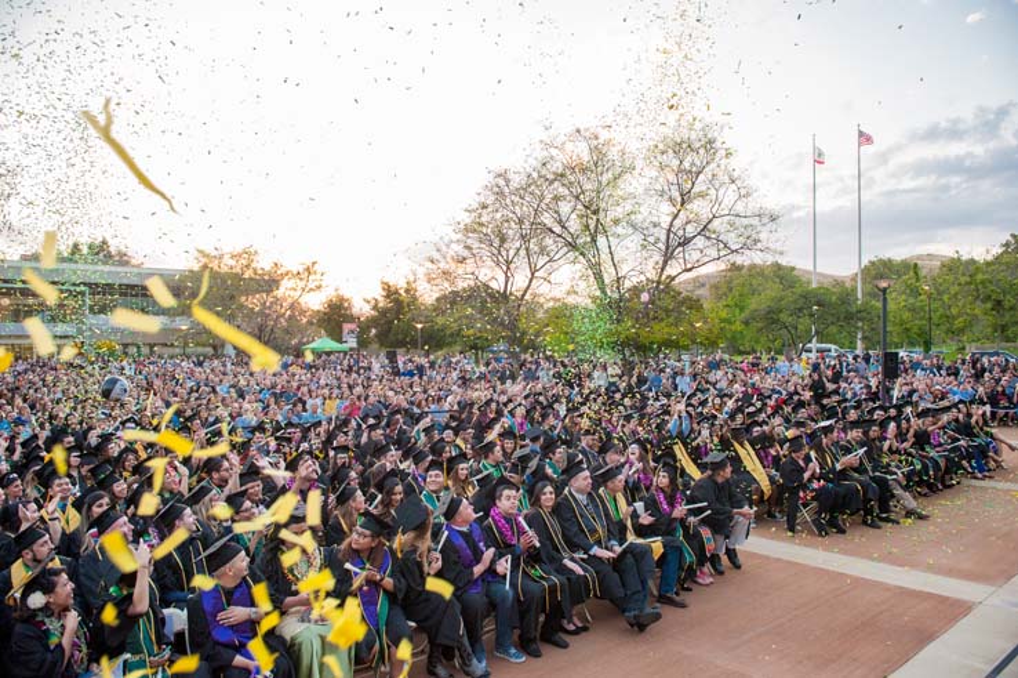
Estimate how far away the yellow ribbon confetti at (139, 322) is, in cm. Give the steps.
Endpoints: (111, 314), (161, 328)
Physical size ≈ 27.6 cm
Size in pixels = √((161 − 111)² + (328 − 314)²) = 52 px
Focal length ≈ 680 px
Depth = focal length × physical size ÷ size in pixels = 680 × 27.6 ÷ 52 = 360.9 cm
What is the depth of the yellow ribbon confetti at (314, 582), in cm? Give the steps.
Endpoints: (298, 585), (334, 578)
Physical size ≈ 28.9 cm
Size in pixels = √((334 − 298)² + (585 − 578)²) = 37 px
Depth = focal length × physical size ÷ size in pixels = 680 × 28.9 ÷ 37 = 531.1 cm
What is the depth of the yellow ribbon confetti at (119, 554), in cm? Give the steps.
Endpoints: (106, 533), (135, 569)
Physical size ≈ 33.4 cm
Size in pixels = √((135 − 106)² + (569 − 533)²) = 46 px
Depth = focal length × physical size ÷ size in pixels = 680 × 33.4 ÷ 46 = 493.7 cm
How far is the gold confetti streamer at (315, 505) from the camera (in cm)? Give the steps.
Endpoints: (314, 488), (312, 527)
Physical size ≈ 36.1 cm
Size in pixels = √((314 − 312)² + (527 − 488)²) = 39 px
Depth = focal length × physical size ÷ size in pixels = 680 × 36.1 ÷ 39 = 629.4 cm
